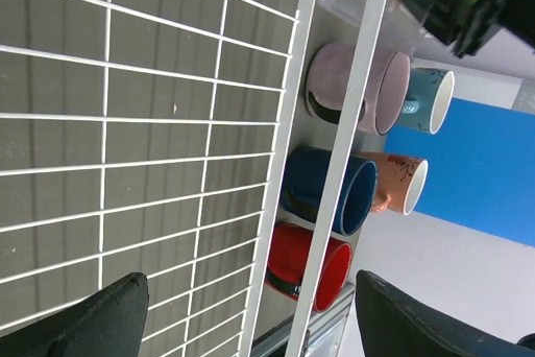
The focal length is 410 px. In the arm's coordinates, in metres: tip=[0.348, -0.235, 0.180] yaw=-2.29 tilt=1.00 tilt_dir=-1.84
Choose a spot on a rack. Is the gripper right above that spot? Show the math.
Rack: pixel (25, 233)
Where the gripper would land: (26, 185)
Offset right in the picture ≈ -0.008 m
Offset up in the picture ≈ -0.029 m
Picture right, in the arm's axes = (cos(yaw), sin(yaw)) = (cos(-2.29), sin(-2.29)) = (-0.659, -0.752)
Picture up, in the arm's axes = (-sin(yaw), cos(yaw)) = (0.752, -0.659)
Move = offset right × picture right + offset up × picture up = -0.008 × (-0.659, -0.752) + (-0.029) × (0.752, -0.659) = (-0.017, 0.025) m
Target = tip + move = (0.348, -0.235) + (-0.017, 0.025) = (0.331, -0.210) m
Distance to move = √((-0.017)² + 0.025²) = 0.030 m
Lined up (within 0.02 m)? 0.030 ≥ 0.02, so no
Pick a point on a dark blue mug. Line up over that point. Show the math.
Dark blue mug: pixel (306, 172)
Where the gripper would land: (26, 185)
Offset right in the picture ≈ 0.280 m
Offset up in the picture ≈ -0.072 m (as if seen from straight overhead; perspective puts the point's pixel above the landing spot)
Picture right, in the arm's axes = (cos(yaw), sin(yaw)) = (cos(-2.29), sin(-2.29)) = (-0.659, -0.752)
Picture up, in the arm's axes = (-sin(yaw), cos(yaw)) = (0.752, -0.659)
Move = offset right × picture right + offset up × picture up = 0.280 × (-0.659, -0.752) + (-0.072) × (0.752, -0.659) = (-0.239, -0.163) m
Target = tip + move = (0.348, -0.235) + (-0.239, -0.163) = (0.109, -0.398) m
Distance to move = √((-0.239)² + (-0.163)²) = 0.289 m
Lined up before the move (within 0.02 m)? 0.289 ≥ 0.02, so no
